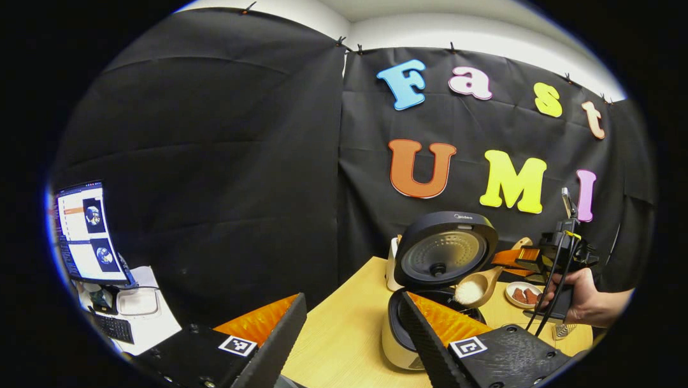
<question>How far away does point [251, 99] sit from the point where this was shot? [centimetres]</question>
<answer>Around 63 centimeters.</answer>
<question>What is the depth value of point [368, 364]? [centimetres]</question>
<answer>Around 29 centimeters.</answer>
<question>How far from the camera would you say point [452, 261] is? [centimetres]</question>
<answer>Around 38 centimeters.</answer>
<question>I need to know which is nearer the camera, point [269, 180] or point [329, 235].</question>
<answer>Point [269, 180].</answer>
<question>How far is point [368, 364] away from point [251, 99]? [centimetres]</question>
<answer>Around 96 centimeters.</answer>
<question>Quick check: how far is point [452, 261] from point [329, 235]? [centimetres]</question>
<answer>Around 68 centimeters.</answer>
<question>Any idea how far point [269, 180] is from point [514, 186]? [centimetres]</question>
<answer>Around 104 centimeters.</answer>
